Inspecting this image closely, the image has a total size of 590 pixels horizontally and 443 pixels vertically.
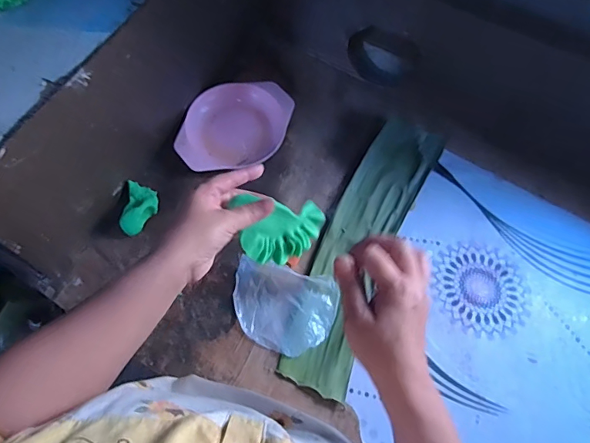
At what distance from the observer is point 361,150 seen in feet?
2.244

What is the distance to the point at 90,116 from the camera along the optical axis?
46.8 centimetres

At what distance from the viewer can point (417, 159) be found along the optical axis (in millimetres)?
688

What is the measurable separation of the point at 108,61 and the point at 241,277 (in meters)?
0.310

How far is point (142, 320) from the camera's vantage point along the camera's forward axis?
14.41 inches

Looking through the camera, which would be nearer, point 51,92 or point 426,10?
point 51,92

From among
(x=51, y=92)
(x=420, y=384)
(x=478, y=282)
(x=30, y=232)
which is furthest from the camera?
(x=478, y=282)

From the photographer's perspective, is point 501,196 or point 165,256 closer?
point 165,256

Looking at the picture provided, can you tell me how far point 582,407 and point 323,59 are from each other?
60.2cm

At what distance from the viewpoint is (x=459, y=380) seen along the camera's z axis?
0.576 m

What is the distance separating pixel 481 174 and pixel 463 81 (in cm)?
14.8

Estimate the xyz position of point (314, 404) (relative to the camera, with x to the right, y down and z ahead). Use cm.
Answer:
(2.2, 21.6, 54.2)

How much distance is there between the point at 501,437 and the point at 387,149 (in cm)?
39.9

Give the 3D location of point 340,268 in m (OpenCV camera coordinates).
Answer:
(0.036, 0.038, 0.367)

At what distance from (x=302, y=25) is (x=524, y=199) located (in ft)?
1.428

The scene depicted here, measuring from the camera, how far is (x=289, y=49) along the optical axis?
73.8cm

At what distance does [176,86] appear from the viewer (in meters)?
0.603

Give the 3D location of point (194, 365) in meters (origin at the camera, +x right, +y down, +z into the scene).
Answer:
(-0.124, 0.177, 0.550)

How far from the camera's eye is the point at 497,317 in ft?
1.998

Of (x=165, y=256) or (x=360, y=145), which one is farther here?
(x=360, y=145)

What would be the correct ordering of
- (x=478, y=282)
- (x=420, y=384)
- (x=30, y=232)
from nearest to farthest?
(x=420, y=384)
(x=30, y=232)
(x=478, y=282)

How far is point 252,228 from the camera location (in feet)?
1.406

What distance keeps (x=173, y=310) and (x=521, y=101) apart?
58.9 centimetres
